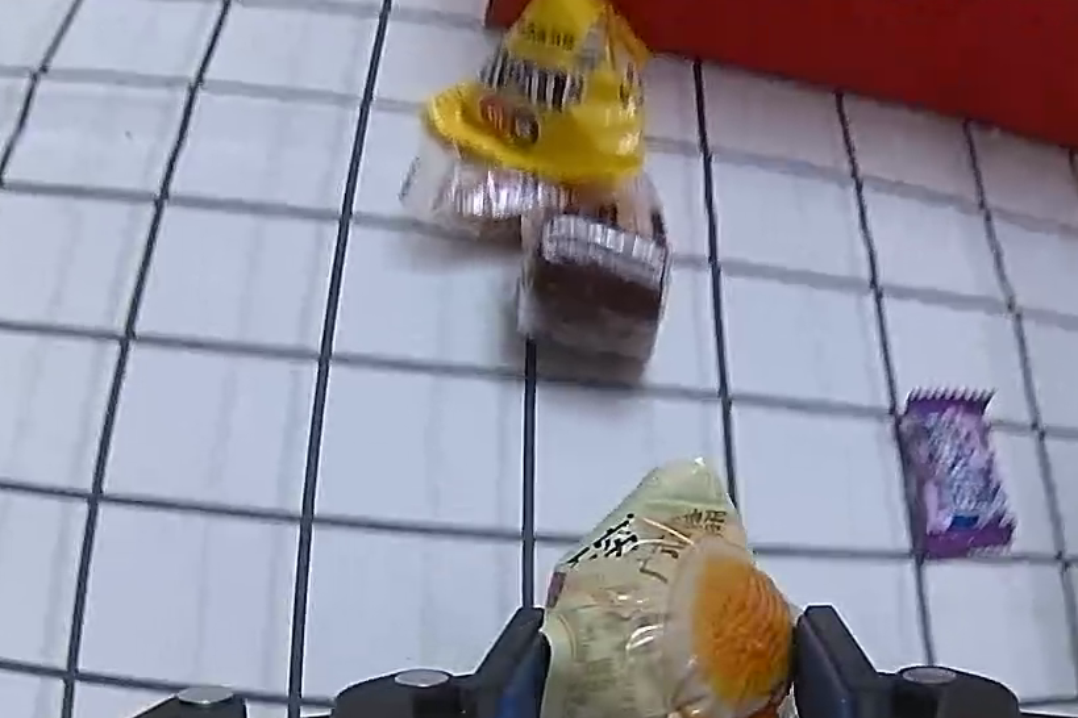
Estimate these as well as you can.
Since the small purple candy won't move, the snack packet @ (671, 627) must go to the right in the image to meet it.
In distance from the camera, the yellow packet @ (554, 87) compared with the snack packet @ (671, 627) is farther.
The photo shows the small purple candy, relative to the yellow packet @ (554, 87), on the right.
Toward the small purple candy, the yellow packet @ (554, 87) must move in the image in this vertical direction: down.
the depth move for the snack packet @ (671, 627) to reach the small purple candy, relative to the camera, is farther
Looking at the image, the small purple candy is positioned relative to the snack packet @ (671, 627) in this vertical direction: up.
